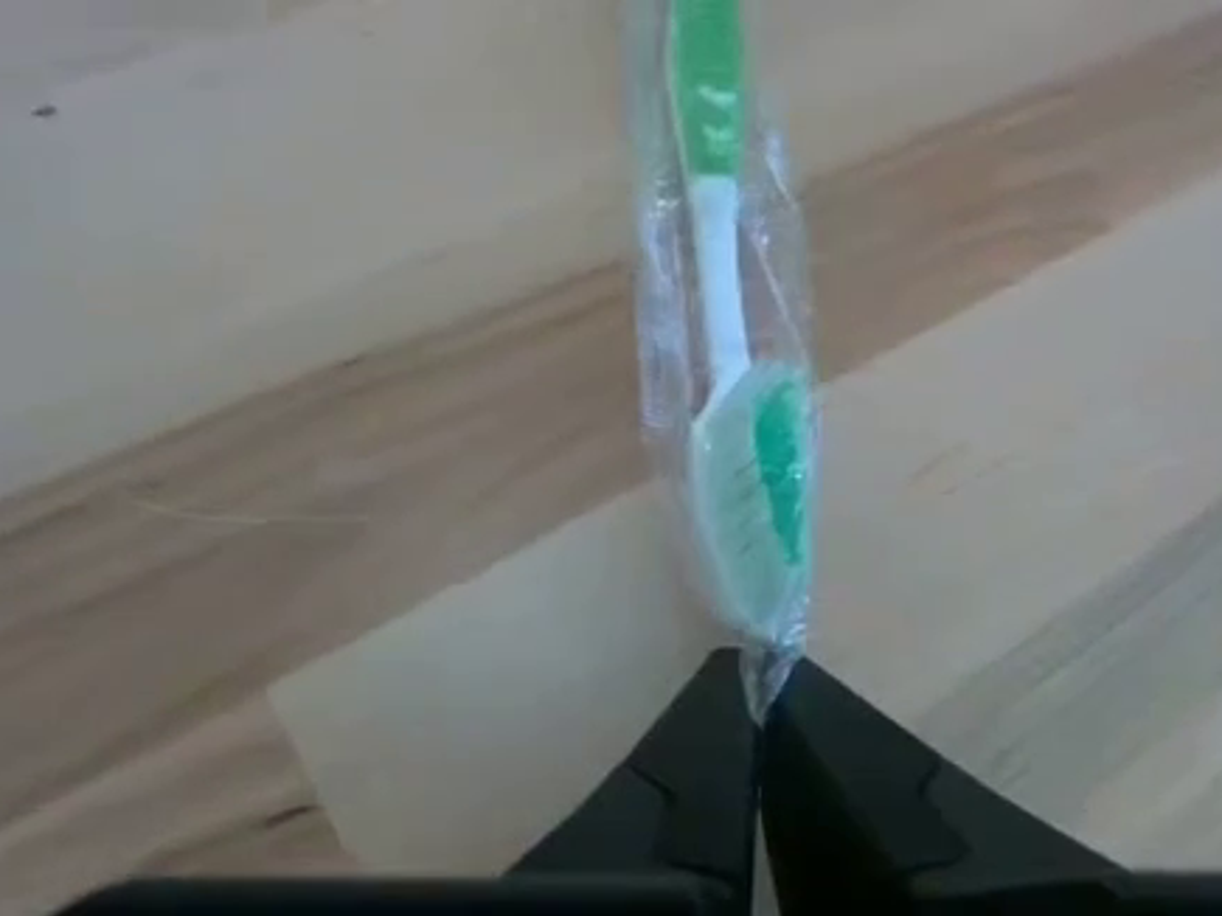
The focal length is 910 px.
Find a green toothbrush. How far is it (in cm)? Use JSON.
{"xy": [728, 310], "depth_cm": 12.1}
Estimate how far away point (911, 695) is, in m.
0.114
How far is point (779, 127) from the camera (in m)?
0.136
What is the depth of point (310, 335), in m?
0.114
